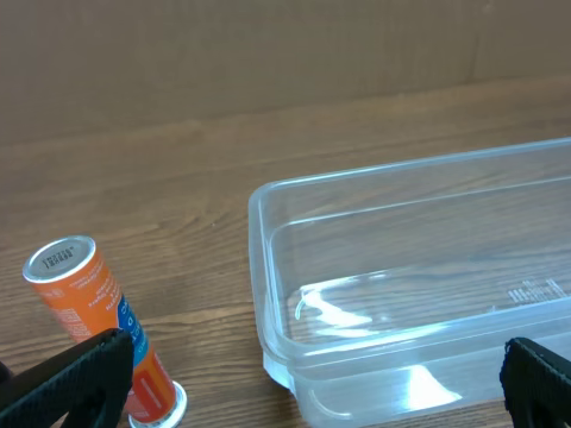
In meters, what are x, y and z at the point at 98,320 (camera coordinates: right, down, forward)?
(-0.082, 0.047, 0.175)

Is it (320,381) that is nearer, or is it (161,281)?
(320,381)

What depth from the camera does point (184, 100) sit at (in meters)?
0.583

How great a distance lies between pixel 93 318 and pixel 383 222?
0.191 m

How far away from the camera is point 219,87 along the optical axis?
0.576 meters

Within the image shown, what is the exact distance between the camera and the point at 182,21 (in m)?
0.521

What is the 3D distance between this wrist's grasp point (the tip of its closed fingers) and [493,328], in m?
0.112

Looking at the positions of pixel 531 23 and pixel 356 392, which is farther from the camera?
pixel 531 23

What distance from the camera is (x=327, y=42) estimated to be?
55.0 cm

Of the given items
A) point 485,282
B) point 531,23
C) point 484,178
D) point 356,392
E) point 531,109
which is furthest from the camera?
point 531,23

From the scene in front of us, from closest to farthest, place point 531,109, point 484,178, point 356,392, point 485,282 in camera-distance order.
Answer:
point 356,392
point 484,178
point 485,282
point 531,109

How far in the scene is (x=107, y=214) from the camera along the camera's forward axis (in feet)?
1.400

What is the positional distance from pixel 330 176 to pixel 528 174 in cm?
15.1

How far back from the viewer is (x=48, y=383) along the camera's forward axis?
2.77 inches

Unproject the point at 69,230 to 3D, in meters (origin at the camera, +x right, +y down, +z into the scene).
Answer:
(-0.220, 0.016, 0.413)

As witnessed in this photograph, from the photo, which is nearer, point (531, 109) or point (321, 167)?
point (321, 167)

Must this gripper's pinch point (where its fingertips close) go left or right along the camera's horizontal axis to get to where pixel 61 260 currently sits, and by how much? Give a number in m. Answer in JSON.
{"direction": "left", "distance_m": 0.098}

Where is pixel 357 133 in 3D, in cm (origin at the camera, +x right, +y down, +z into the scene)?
(9.7, -10.7, 51.2)

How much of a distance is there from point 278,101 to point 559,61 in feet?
1.528

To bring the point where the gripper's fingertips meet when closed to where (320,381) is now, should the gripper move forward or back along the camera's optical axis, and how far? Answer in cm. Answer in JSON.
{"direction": "forward", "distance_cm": 8.0}

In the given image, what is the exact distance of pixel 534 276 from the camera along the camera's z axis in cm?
28.8

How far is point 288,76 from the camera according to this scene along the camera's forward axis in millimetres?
576

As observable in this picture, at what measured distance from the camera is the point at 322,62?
567 millimetres

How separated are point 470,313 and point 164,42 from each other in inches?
19.68

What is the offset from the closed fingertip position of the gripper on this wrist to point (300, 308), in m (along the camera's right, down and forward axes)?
(0.005, 0.038, 0.201)

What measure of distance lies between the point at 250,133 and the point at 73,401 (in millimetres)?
491

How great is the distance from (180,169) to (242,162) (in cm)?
7.6
